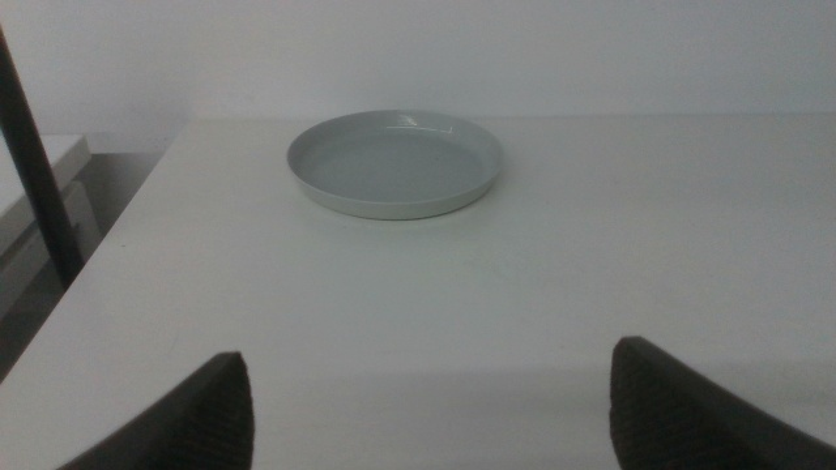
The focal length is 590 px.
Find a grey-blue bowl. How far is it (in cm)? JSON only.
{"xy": [395, 161], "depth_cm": 52.9}
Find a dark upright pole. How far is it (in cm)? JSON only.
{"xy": [33, 171], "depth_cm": 37.2}
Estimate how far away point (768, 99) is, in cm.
63.0
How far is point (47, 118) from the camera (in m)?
0.588
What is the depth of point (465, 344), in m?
0.331
